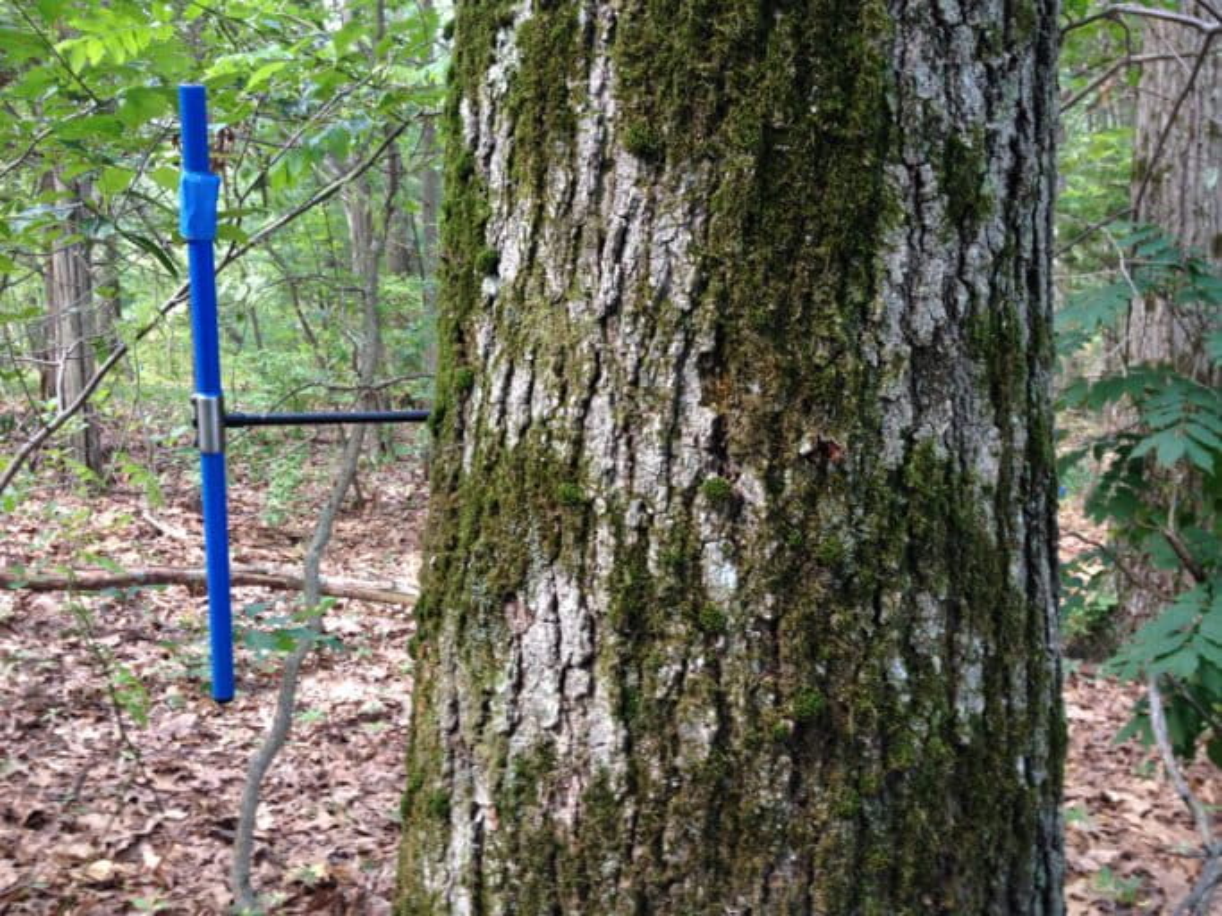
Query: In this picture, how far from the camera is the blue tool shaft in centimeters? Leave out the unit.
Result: 86.2
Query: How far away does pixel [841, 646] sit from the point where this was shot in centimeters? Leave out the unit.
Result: 75.6
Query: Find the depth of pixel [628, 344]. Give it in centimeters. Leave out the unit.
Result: 75.8
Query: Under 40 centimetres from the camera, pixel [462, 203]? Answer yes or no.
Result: No.
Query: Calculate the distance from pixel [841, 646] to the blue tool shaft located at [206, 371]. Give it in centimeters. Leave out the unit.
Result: 42.9
